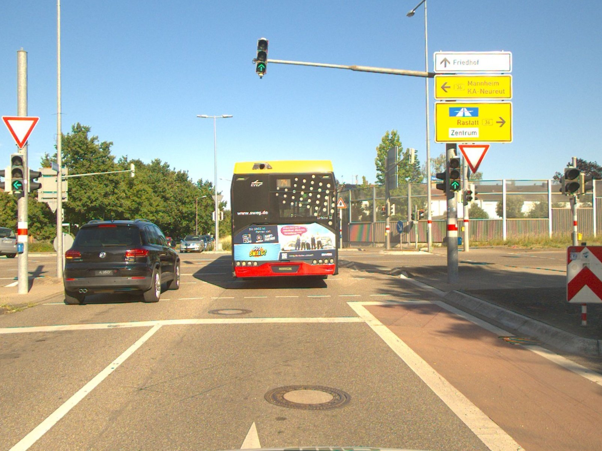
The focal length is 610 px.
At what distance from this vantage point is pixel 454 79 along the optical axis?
15.6 m

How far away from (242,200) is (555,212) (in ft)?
140

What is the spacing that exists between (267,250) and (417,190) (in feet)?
151

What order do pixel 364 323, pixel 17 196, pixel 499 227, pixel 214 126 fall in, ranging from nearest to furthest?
1. pixel 364 323
2. pixel 214 126
3. pixel 499 227
4. pixel 17 196

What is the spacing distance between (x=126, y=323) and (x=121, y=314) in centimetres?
109

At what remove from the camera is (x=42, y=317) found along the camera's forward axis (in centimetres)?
1093

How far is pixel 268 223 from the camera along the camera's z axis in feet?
46.0

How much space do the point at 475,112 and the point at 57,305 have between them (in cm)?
1092

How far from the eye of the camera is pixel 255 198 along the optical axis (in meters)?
14.0

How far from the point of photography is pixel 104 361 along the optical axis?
22.7 feet

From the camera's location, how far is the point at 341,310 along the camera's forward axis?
36.5 ft

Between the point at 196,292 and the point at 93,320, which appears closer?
the point at 93,320

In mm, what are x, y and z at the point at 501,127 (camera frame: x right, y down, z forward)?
(5156, -2405, 15605)

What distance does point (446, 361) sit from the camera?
6982 millimetres

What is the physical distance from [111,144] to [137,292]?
61668mm

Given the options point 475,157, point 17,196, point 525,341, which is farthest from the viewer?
point 17,196

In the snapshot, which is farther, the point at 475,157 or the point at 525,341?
the point at 475,157

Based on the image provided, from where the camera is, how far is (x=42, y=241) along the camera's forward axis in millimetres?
66036

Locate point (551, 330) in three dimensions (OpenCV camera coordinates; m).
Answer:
(3.51, 1.40, 8.52)

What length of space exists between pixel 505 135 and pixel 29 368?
12.7 m

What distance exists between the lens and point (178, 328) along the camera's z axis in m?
9.14

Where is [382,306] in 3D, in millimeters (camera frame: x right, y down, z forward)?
(1537, 1474, 11554)

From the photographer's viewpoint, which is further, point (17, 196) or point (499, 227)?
point (17, 196)
